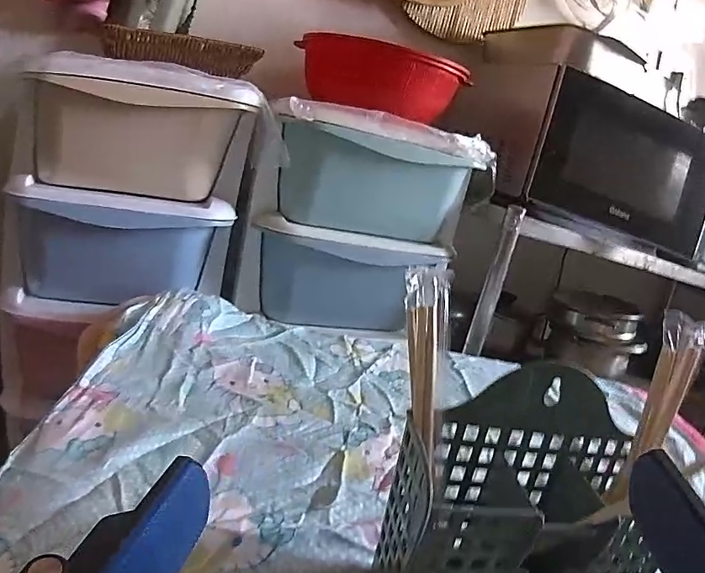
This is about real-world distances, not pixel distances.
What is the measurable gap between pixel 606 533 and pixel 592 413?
85 millimetres

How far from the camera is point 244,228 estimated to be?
77.3 cm

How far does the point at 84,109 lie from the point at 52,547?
54.1 cm

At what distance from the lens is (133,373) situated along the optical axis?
469mm

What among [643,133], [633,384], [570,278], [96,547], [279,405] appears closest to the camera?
[96,547]

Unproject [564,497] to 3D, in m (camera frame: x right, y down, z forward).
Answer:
(0.129, 0.130, 0.281)

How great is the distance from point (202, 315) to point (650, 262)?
888 mm

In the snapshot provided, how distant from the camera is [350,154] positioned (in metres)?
0.71

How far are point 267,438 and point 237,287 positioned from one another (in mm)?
403

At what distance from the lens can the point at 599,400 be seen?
0.30m

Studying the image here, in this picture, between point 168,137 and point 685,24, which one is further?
point 685,24

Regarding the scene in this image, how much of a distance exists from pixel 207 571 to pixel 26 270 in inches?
22.35

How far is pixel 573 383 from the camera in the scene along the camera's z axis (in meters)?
0.29

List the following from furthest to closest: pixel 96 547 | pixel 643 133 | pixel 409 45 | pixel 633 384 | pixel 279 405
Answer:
pixel 633 384 > pixel 409 45 > pixel 643 133 > pixel 279 405 > pixel 96 547

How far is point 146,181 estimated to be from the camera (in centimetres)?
66.5

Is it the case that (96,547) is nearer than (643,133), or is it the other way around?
(96,547)

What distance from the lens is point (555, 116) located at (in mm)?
806

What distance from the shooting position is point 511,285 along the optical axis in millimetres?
1337

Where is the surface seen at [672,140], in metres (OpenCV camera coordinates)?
(0.589, -0.287, 0.813)

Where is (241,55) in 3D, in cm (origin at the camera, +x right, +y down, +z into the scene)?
(-16.7, -33.8, 69.5)

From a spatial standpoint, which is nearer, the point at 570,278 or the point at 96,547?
the point at 96,547

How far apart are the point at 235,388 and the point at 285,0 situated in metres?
0.79

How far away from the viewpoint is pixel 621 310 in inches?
42.17
